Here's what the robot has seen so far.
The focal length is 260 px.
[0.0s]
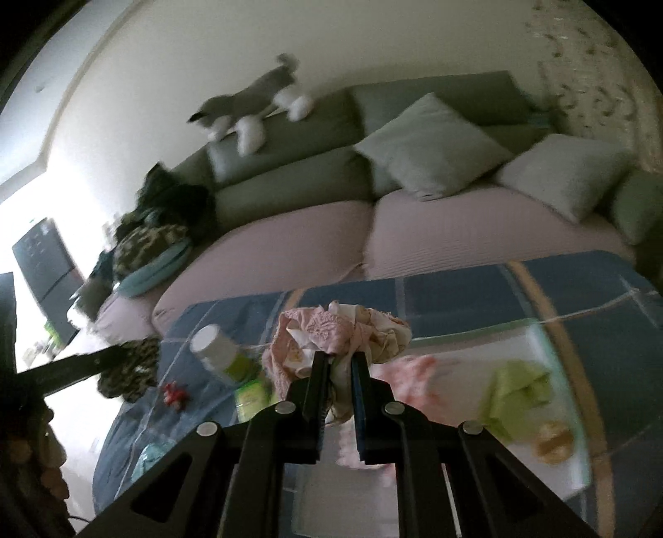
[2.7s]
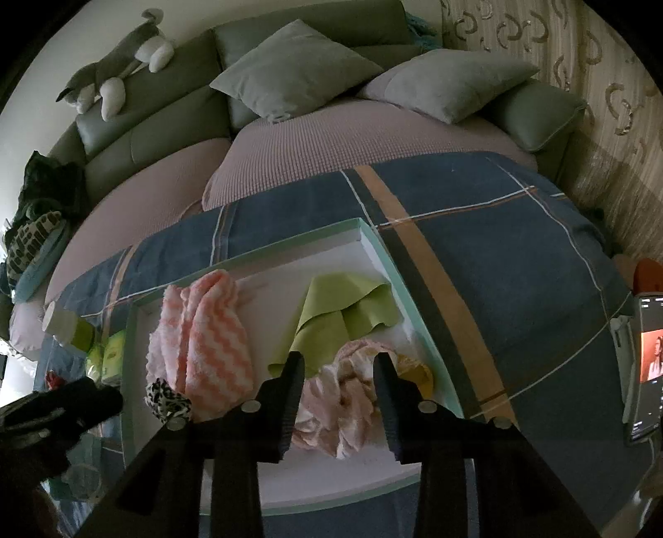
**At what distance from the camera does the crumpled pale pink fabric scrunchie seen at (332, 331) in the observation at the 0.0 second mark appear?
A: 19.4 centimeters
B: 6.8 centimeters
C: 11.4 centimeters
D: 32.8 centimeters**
C: 11.4 centimeters

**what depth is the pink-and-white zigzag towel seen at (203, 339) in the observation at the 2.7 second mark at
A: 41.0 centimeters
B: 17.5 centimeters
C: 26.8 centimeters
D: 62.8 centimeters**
B: 17.5 centimeters

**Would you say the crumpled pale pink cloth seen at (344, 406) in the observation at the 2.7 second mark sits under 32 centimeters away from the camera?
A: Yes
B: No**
A: Yes

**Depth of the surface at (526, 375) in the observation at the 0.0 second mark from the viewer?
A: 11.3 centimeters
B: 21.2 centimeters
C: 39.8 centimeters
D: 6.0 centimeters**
B: 21.2 centimeters

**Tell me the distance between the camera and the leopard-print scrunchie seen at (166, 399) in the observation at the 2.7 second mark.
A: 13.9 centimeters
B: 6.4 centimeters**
A: 13.9 centimeters

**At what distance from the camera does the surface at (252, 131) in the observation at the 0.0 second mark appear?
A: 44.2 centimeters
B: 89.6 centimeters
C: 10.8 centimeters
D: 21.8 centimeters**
B: 89.6 centimeters

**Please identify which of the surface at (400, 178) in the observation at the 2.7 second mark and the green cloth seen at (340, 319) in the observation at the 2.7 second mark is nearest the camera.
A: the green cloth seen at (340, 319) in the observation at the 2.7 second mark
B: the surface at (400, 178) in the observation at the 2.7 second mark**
A: the green cloth seen at (340, 319) in the observation at the 2.7 second mark

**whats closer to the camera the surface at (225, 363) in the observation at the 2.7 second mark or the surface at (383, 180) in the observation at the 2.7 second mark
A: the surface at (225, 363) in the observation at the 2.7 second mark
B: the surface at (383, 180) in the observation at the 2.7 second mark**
A: the surface at (225, 363) in the observation at the 2.7 second mark

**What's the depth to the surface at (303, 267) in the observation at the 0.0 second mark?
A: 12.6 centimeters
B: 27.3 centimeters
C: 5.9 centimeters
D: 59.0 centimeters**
D: 59.0 centimeters

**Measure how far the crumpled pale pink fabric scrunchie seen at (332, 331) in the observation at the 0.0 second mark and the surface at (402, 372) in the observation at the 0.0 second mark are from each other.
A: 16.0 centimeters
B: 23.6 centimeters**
A: 16.0 centimeters

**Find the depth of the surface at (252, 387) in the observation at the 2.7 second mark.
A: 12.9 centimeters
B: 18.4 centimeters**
B: 18.4 centimeters

